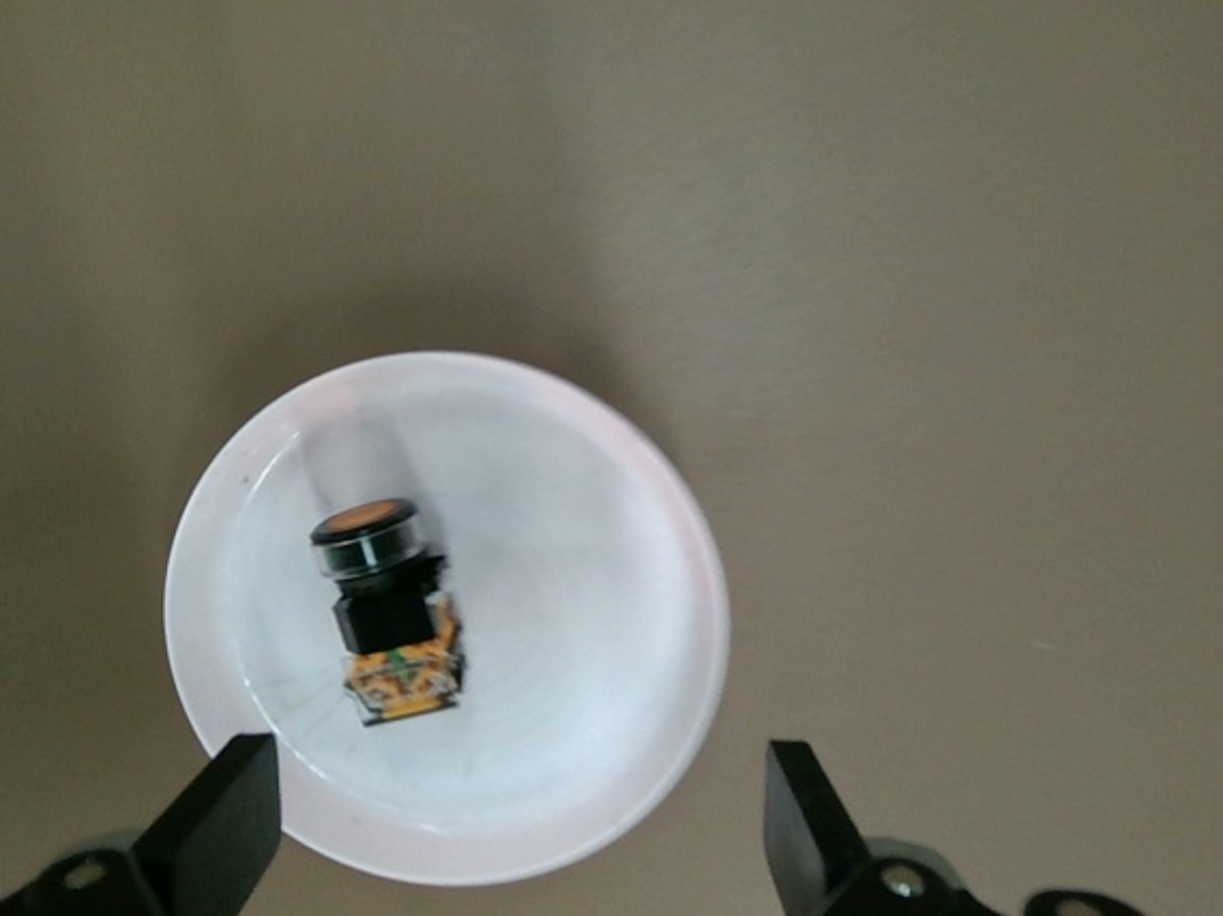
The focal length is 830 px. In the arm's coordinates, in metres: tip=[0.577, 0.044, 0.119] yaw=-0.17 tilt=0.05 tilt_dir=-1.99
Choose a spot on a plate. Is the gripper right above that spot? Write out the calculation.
Plate: at (558, 560)
Spot straight below the gripper: (554, 573)
Error right in the image: about 0.002 m
Error up in the image: about 0.004 m
Image right, in the arm's axes = (cos(yaw), sin(yaw)) = (cos(-0.17), sin(-0.17)) = (0.986, -0.169)
Image up, in the arm's axes = (-sin(yaw), cos(yaw)) = (0.169, 0.986)
Move = error right * image right + error up * image up = 0.002 * (0.986, -0.169) + 0.004 * (0.169, 0.986) = (0.003, 0.004) m
New position = tip + move = (0.577, 0.044) + (0.003, 0.004) = (0.580, 0.048) m
Distance to move = sqrt(0.003^2 + 0.004^2) = 0.005 m
Lined up (within 0.02 m)? 0.005 < 0.02, so yes
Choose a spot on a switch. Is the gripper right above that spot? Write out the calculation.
Switch: at (382, 606)
Spot straight below the gripper: (554, 573)
Error right in the image: about -0.052 m
Error up in the image: about -0.001 m
Image right, in the arm's axes = (cos(yaw), sin(yaw)) = (cos(-0.17), sin(-0.17)) = (0.986, -0.169)
Image up, in the arm's axes = (-sin(yaw), cos(yaw)) = (0.169, 0.986)
Move = error right * image right + error up * image up = -0.052 * (0.986, -0.169) + (-0.001) * (0.169, 0.986) = (-0.051, 0.008) m
New position = tip + move = (0.577, 0.044) + (-0.051, 0.008) = (0.526, 0.052) m
Distance to move = sqrt((-0.051)^2 + 0.008^2) = 0.052 m
Lined up (within 0.02 m)? 0.052 >= 0.02, so no
